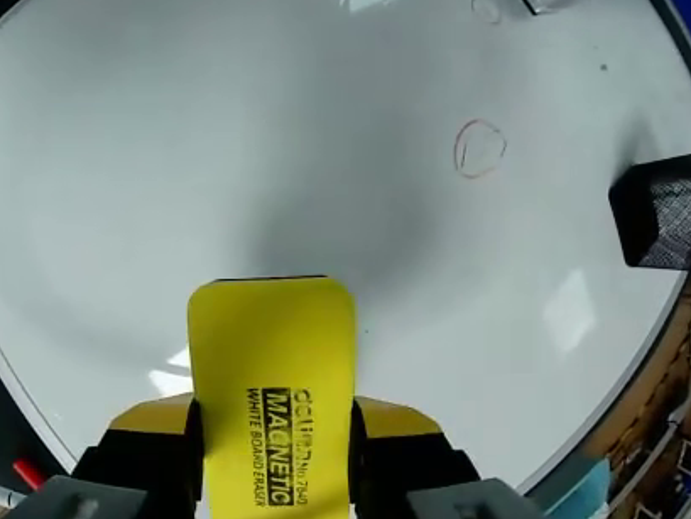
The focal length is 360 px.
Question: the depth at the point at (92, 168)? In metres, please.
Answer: 0.164 metres

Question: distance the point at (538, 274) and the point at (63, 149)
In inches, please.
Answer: 12.6 inches

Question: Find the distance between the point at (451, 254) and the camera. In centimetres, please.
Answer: 20.7 centimetres

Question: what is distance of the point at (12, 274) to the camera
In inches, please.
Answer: 6.1 inches

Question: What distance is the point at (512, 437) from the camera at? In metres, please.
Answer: 0.226 metres

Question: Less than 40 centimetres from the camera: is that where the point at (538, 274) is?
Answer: yep

